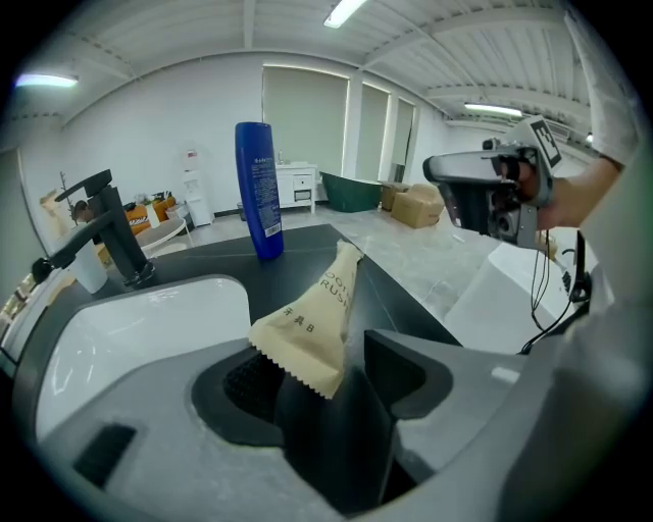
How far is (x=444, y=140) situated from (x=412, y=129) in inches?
48.84

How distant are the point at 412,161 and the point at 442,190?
4.341 metres

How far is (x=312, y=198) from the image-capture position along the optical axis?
97.48 inches

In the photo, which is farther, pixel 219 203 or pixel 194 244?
pixel 219 203

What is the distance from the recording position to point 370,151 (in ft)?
9.570

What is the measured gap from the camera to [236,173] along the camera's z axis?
2202 millimetres

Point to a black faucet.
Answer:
[107, 236]

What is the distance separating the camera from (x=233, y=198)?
2.395 meters

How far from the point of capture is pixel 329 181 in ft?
7.964

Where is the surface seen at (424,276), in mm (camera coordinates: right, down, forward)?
(963, 198, 1374)

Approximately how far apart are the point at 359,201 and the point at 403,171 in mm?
2111

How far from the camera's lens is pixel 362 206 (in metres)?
2.778

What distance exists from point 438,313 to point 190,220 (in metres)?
3.302

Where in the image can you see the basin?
[113,327]

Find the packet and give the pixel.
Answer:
(307, 321)

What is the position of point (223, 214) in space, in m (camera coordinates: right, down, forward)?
(-1.885, -0.773, 2.470)

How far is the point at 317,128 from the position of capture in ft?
7.575

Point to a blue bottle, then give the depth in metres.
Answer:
(260,191), 0.180 metres

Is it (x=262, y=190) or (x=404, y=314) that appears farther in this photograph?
(x=262, y=190)

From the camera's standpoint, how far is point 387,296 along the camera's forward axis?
0.181 m

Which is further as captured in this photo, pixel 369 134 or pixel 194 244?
pixel 369 134
